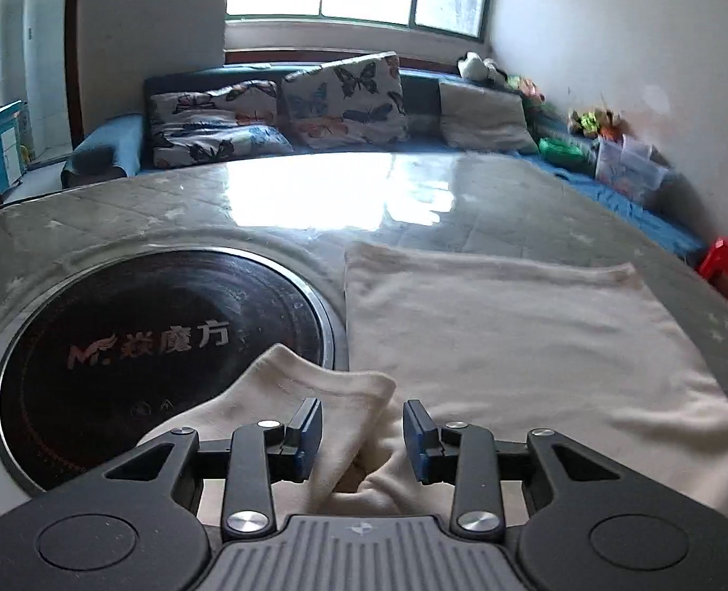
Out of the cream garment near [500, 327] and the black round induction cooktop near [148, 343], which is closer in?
The black round induction cooktop
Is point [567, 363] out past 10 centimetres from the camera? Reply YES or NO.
YES
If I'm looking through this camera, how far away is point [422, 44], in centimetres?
245.7 centimetres
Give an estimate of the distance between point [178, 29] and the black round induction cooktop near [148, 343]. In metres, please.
1.960 metres
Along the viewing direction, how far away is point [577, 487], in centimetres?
6.4 centimetres
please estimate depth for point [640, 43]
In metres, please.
1.444 metres
